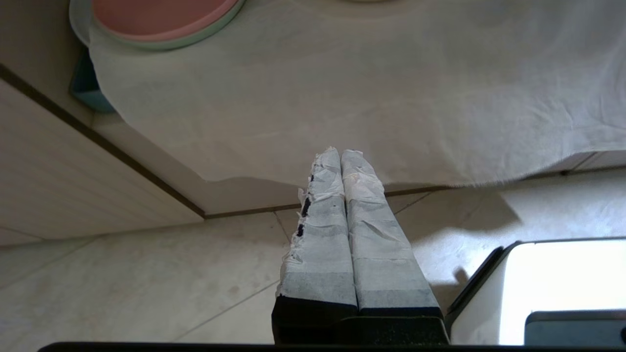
The vector from the surface at column 166, row 231 to the surface at column 41, row 99 has a length of 52.0 cm.
The picture puts the surface at column 236, row 35 at a depth of 36.6 cm.
Along the optical axis, the surface at column 593, row 210 is offset behind the surface at column 41, row 99 by 31.3 cm.
The surface at column 27, row 52 appears at a camera distance of 35.5 cm.
The depth at the surface at column 205, row 137 is 41.9 cm.
Going straight from the surface at column 593, row 210 to the surface at column 236, row 35 covers 79.7 cm.
